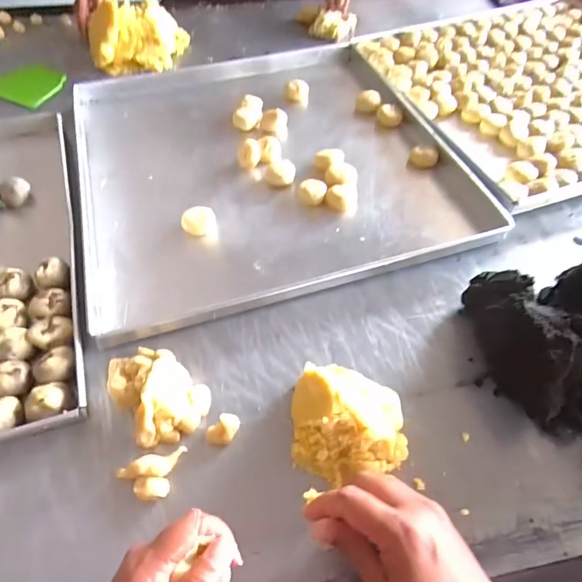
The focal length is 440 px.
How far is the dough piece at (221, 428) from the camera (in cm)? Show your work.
Endpoints: (236, 415), (210, 444)
Physical size ≈ 3.6 cm
Size in the image = √((236 - 210)² + (444 - 415)²) = 39 px
Depth = focal length × physical size / size in the image = 440 × 3.6 / 39 = 40.6 cm
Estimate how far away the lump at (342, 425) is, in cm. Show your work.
Endpoints: (334, 364), (334, 488)
Physical size ≈ 11.4 cm
Size in the image = 488 - 364 = 124 px
Depth = focal length × physical size / size in the image = 440 × 11.4 / 124 = 40.5 cm
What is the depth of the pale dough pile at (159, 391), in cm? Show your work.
Endpoints: (138, 348), (188, 434)
Physical size ≈ 9.6 cm
Size in the image = √((188 - 138)² + (434 - 348)²) = 99 px
Depth = focal length × physical size / size in the image = 440 × 9.6 / 99 = 42.7 cm
